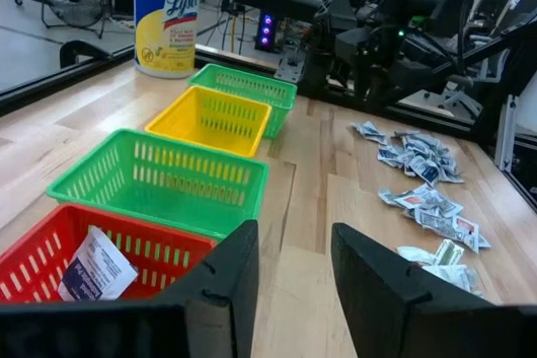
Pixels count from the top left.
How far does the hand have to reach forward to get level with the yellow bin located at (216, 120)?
About 36.3 cm.
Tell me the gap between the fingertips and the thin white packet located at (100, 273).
About 16.7 cm.
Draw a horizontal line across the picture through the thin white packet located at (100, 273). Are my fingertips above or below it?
Above.
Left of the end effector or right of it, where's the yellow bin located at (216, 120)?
Left.
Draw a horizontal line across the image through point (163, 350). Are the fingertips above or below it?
Above.
